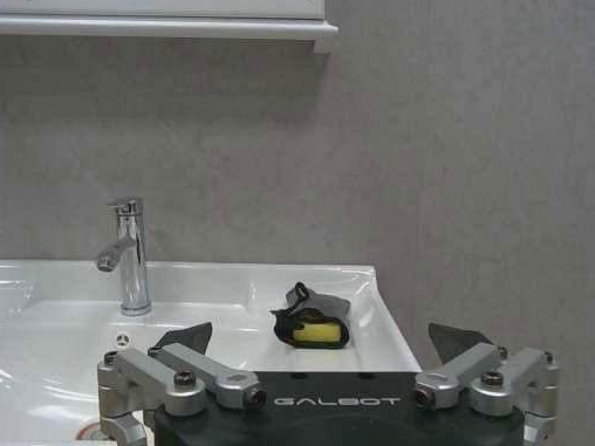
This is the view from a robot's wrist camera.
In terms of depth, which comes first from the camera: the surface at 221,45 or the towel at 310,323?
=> towel at 310,323
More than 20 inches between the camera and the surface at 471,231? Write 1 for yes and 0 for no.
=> 1
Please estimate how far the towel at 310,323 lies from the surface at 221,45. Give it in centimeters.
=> 47.7
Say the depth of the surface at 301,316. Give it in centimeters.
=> 63.9
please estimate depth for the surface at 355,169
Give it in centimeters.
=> 79.8
